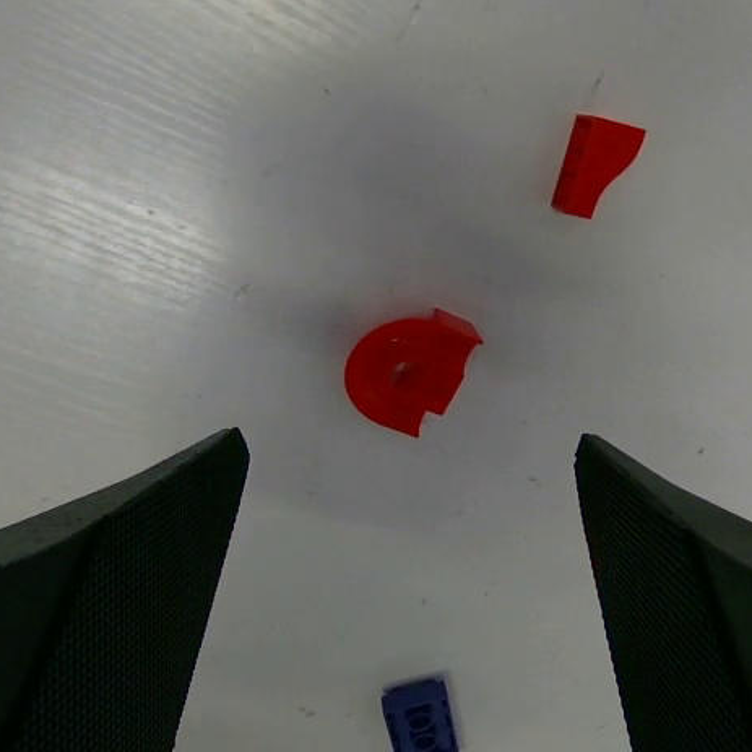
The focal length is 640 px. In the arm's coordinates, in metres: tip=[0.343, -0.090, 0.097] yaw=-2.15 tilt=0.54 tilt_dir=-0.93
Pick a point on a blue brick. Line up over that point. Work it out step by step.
Blue brick: at (419, 717)
Going straight down, the gripper lands at: (375, 340)
Error right in the picture ≈ 0.017 m
Error up in the picture ≈ -0.200 m
Picture right, in the arm's axes = (cos(yaw), sin(yaw)) = (cos(-2.15), sin(-2.15)) = (-0.547, -0.837)
Picture up, in the arm's axes = (-sin(yaw), cos(yaw)) = (0.837, -0.547)
Move = error right × picture right + error up × picture up = 0.017 × (-0.547, -0.837) + (-0.200) × (0.837, -0.547) = (-0.177, 0.095) m
Target = tip + move = (0.343, -0.090) + (-0.177, 0.095) = (0.166, 0.005) m
Length of the move = √((-0.177)² + 0.095²) = 0.201 m
Already lined up (within 0.02 m)? 0.201 ≥ 0.02, so no
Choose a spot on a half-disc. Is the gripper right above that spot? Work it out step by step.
Half-disc: at (408, 371)
Going straight down, the gripper lands at: (375, 340)
Error right in the picture ≈ 0.013 m
Error up in the picture ≈ -0.014 m
Picture right, in the arm's axes = (cos(yaw), sin(yaw)) = (cos(-2.15), sin(-2.15)) = (-0.547, -0.837)
Picture up, in the arm's axes = (-sin(yaw), cos(yaw)) = (0.837, -0.547)
Move = error right × picture right + error up × picture up = 0.013 × (-0.547, -0.837) + (-0.014) × (0.837, -0.547) = (-0.019, -0.003) m
Target = tip + move = (0.343, -0.090) + (-0.019, -0.003) = (0.324, -0.093) m
Length of the move = √((-0.019)² + (-0.003)²) = 0.019 m
Lined up (within 0.02 m)? 0.019 < 0.02, so yes
